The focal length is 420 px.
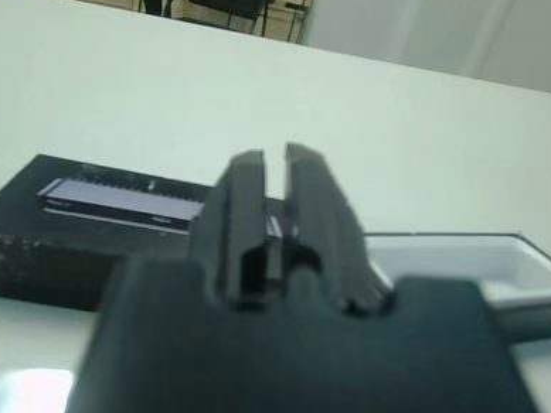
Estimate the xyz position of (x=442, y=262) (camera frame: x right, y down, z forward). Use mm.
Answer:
(74, 25, 188)

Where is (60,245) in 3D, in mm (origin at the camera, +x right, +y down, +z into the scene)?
(-64, 12, 124)

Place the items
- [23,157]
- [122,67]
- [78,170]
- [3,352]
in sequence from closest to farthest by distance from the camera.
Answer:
[3,352] < [78,170] < [23,157] < [122,67]

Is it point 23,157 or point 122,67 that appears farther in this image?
point 122,67

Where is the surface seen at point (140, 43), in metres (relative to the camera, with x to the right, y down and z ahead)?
(-0.146, -0.178, 0.446)

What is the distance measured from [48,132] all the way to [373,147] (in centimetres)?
23.4

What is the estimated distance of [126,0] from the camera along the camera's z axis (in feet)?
6.977

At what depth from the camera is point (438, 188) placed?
301 mm

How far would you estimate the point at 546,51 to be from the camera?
7.356ft

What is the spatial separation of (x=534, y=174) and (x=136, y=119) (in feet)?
1.143

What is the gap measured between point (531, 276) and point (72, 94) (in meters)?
0.296

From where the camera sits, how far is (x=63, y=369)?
11.8 cm

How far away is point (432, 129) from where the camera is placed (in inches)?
17.05

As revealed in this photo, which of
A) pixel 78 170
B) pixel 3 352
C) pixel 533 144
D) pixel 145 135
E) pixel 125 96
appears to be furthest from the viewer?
pixel 533 144

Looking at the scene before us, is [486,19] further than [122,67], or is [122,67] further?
[486,19]

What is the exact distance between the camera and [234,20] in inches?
89.21

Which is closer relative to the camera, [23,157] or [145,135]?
[23,157]

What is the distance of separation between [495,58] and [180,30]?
101.71 inches

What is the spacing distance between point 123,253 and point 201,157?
13.3cm

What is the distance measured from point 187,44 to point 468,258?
1.394ft

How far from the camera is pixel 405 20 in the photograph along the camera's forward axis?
2499 millimetres

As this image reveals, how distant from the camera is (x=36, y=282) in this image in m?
0.129

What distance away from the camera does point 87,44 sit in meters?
0.398
